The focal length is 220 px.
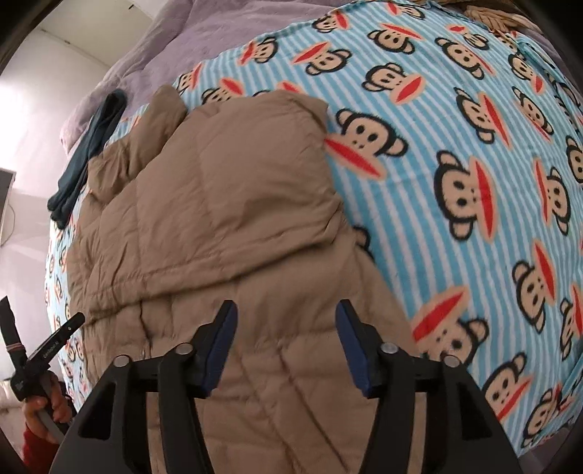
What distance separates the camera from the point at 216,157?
6.90 inches

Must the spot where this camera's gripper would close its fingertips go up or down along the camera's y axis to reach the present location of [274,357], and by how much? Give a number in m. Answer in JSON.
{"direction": "down", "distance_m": 0.045}

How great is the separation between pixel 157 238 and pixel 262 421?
186mm

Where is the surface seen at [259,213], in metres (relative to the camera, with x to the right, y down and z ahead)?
(-0.019, -0.025, 0.159)

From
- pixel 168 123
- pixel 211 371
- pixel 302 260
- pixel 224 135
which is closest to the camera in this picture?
pixel 211 371

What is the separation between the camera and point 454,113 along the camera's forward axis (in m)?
0.149

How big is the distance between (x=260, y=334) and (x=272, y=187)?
0.109m

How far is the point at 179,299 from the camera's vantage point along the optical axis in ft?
0.644

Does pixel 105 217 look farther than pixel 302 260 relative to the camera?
Yes

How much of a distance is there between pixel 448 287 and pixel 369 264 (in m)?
0.072

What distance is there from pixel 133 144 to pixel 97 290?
0.212 m

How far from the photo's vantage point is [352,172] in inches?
7.16

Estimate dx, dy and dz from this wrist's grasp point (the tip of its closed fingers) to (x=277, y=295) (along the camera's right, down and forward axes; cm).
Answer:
(-0.7, -0.4, 2.5)

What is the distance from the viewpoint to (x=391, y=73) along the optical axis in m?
0.188

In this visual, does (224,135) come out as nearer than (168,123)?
Yes

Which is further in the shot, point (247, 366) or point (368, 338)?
point (247, 366)

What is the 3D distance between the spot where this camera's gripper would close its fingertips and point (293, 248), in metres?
0.044

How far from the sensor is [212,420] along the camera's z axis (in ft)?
0.526

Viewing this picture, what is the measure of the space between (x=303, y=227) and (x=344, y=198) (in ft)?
0.177

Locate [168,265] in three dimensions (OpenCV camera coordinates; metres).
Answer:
(-0.103, 0.015, 0.177)

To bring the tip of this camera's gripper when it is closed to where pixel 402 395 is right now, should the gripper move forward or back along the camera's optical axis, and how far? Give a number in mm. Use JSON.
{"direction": "back", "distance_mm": 79}

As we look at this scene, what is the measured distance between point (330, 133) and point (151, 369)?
22.9 centimetres

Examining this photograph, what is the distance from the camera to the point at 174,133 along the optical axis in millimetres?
227

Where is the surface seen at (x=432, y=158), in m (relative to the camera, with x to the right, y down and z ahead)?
(0.131, -0.081, 0.157)

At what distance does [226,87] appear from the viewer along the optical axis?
0.264 meters

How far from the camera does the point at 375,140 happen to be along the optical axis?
18.0 centimetres

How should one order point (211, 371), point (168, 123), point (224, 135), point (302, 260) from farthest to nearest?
point (168, 123)
point (224, 135)
point (302, 260)
point (211, 371)
